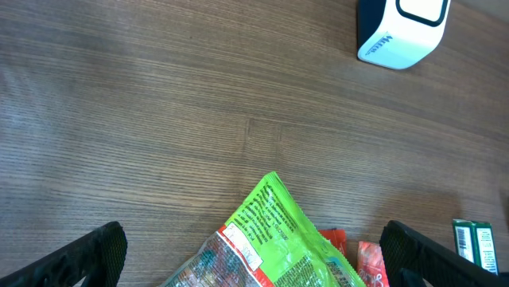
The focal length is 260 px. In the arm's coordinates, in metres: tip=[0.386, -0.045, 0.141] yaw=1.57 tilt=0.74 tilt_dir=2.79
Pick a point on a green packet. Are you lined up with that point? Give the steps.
Green packet: at (267, 250)
Spot straight below the gripper: (204, 217)
Gap right in the picture ~ 0.053 m
Gap up in the picture ~ -0.027 m
Picture right, in the arm's axes = (cos(yaw), sin(yaw)) = (cos(1.57), sin(1.57)) = (0.001, 1.000)
Picture up, in the arm's axes = (-sin(yaw), cos(yaw)) = (-1.000, 0.001)
Move = gap right * picture right + gap up * picture up = 0.053 * (0.001, 1.000) + (-0.027) * (-1.000, 0.001) = (0.027, 0.053) m
Goal = tip + move = (0.386, -0.045) + (0.027, 0.053) = (0.413, 0.008) m
Length of the move = sqrt(0.027**2 + 0.053**2) = 0.059 m
Lined up (within 0.02 m)? 0.059 >= 0.02, so no
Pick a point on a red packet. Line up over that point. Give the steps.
Red packet: at (370, 264)
Spot straight below the gripper: (204, 217)
Gap right in the picture ~ 0.165 m
Gap up in the picture ~ -0.046 m
Picture right, in the arm's axes = (cos(yaw), sin(yaw)) = (cos(1.57), sin(1.57)) = (0.001, 1.000)
Picture up, in the arm's axes = (-sin(yaw), cos(yaw)) = (-1.000, 0.001)
Move = gap right * picture right + gap up * picture up = 0.165 * (0.001, 1.000) + (-0.046) * (-1.000, 0.001) = (0.046, 0.165) m
Goal = tip + move = (0.386, -0.045) + (0.046, 0.165) = (0.432, 0.120) m
Length of the move = sqrt(0.046**2 + 0.165**2) = 0.171 m
Lined up to begin with (within 0.02 m)? 0.171 >= 0.02, so no
